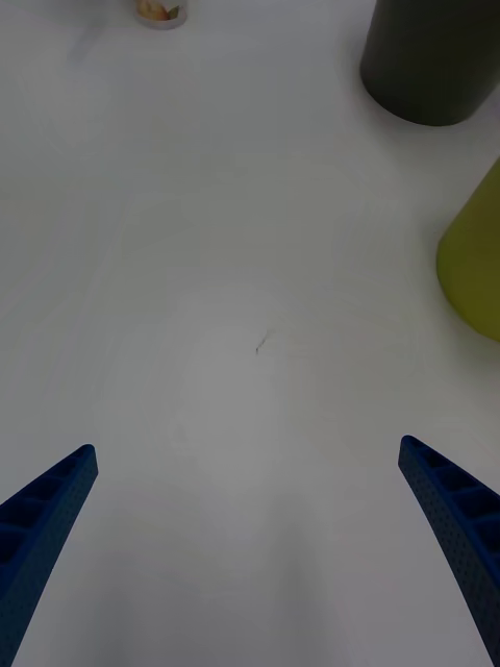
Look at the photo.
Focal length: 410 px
The depth at the spot at pixel 55,232 is 37.3cm.
The depth at the gray bin at 433,62 is 42.1cm.
The depth at the spot at pixel 210,484 is 30.7cm.
The depth at the spot at pixel 153,486 is 30.0cm.
The depth at the spot at pixel 259,480 is 31.2cm.
The depth at the spot at pixel 99,378 is 32.7cm.
The direct distance between the gray bin at 433,62 and the spot at pixel 153,486 works out to 49.1cm.
